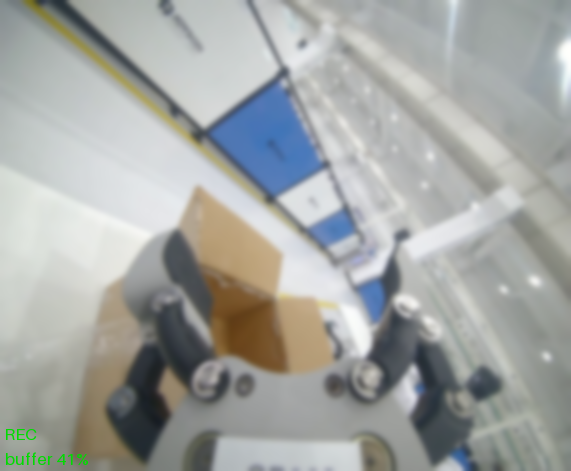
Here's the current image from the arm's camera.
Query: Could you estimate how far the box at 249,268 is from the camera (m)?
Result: 0.5 m.
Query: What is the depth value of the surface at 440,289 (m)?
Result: 8.3 m from the camera.
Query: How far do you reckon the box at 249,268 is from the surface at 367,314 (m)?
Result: Straight line: 7.8 m.
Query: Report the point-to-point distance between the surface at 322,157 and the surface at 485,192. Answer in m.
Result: Estimated: 6.6 m.
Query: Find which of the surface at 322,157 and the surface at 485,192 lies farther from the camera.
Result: The surface at 485,192 is deeper.
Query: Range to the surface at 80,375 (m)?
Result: About 0.3 m from the camera.
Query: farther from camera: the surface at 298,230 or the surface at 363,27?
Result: The surface at 363,27 sits farther back.
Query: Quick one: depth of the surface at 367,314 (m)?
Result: 7.3 m or so.
